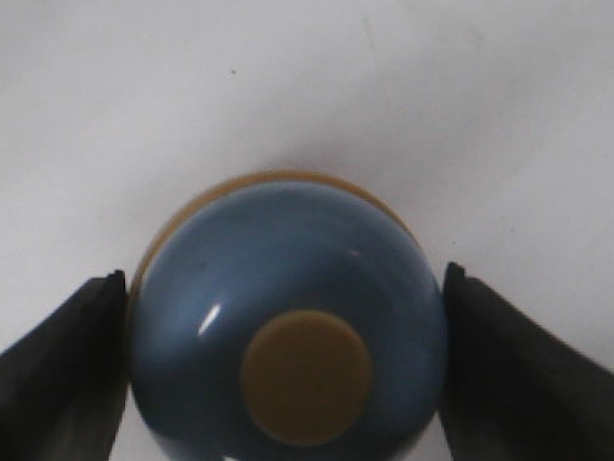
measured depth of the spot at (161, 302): 10 cm.
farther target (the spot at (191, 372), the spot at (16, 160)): The spot at (16, 160).
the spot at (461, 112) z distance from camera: 18 cm.
